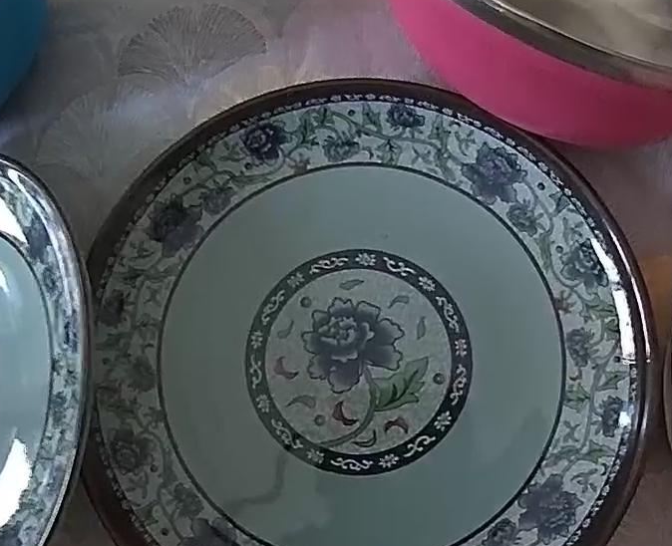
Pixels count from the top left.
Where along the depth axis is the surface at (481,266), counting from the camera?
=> Depth: 7.3 inches.
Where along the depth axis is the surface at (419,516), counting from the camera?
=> Depth: 6.5 inches.
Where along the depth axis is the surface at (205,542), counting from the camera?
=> Depth: 6.6 inches.
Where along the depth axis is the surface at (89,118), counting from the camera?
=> Depth: 8.7 inches.
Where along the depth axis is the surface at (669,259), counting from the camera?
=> Depth: 7.3 inches.
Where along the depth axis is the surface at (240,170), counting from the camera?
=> Depth: 7.8 inches.
